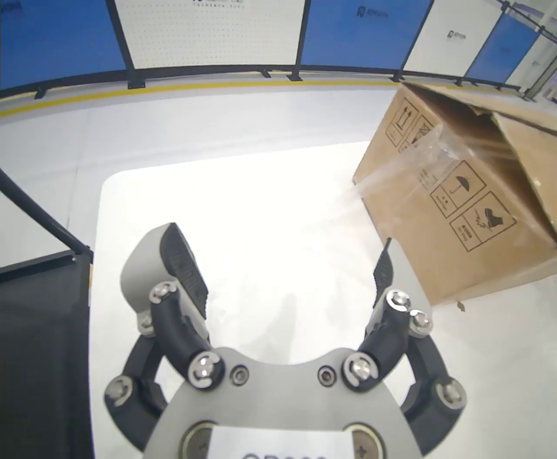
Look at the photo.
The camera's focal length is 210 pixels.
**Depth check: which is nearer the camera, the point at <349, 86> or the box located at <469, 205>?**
the box located at <469, 205>

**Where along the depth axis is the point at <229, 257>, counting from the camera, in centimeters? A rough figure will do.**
26 centimeters

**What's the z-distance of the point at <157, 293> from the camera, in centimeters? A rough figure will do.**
8 centimeters

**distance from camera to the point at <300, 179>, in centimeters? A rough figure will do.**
35 centimeters

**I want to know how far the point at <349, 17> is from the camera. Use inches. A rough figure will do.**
72 inches

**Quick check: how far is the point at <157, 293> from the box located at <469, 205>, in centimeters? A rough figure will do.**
24 centimeters

